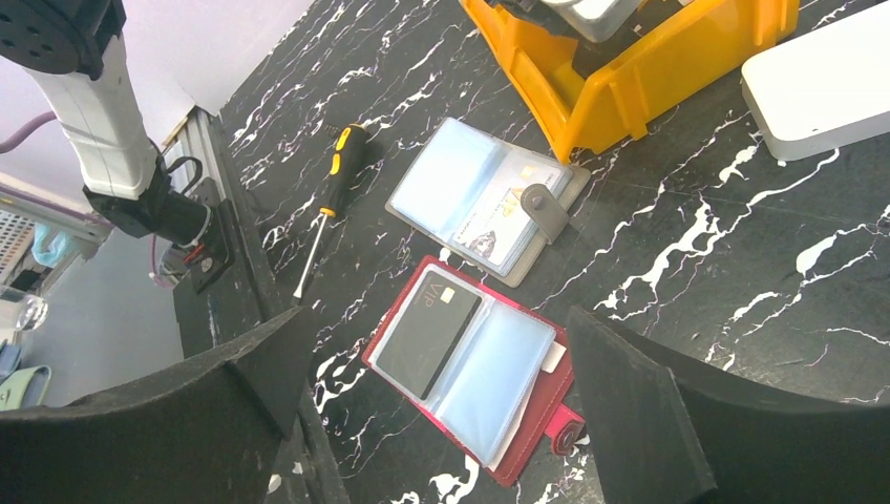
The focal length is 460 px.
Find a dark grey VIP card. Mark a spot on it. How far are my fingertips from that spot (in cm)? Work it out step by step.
Where the fingertips would meet: at (421, 310), depth ~ 14.9 cm
Dark grey VIP card: at (412, 359), depth ~ 34.1 cm
Ahead = object depth - fingertip depth = 34.1 - 14.9 = 19.2 cm
Right of the fingertips ~ -1.7 cm
Down from the fingertips ~ 5.9 cm
Distance = sqrt(ahead**2 + right**2 + down**2) = sqrt(19.2**2 + (-1.7)**2 + 5.9**2) = 20.2 cm
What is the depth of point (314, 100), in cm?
60.5
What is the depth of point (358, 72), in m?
0.571
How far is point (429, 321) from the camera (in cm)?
34.5
